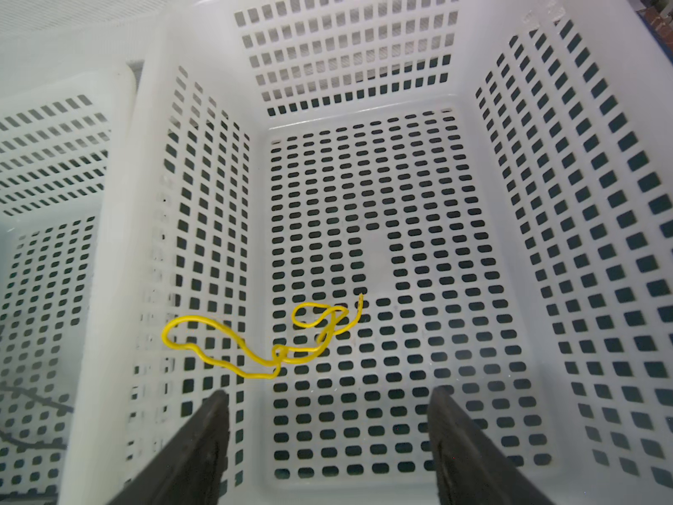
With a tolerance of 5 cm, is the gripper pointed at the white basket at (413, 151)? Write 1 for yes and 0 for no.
0
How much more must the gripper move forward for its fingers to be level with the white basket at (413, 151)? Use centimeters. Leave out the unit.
18.8
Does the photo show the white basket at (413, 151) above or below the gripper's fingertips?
above
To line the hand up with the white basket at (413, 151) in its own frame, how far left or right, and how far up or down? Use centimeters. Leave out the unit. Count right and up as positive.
7.6, 4.4
